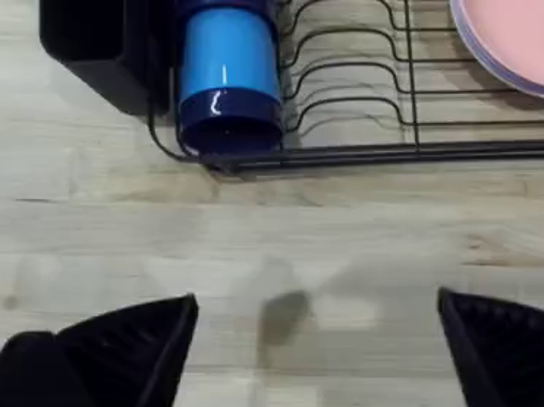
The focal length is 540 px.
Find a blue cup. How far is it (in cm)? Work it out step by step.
Location: (230, 88)
Edge pixels: (181, 76), (277, 76)
Apparent size = 277 - 181 = 96 px
Physical size ≈ 6.6 cm
Distance = focal length × physical size / apparent size = 540 × 6.6 / 96 = 37.1 cm
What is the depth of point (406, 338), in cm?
42.1
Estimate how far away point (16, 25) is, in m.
0.459
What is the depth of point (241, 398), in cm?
41.8
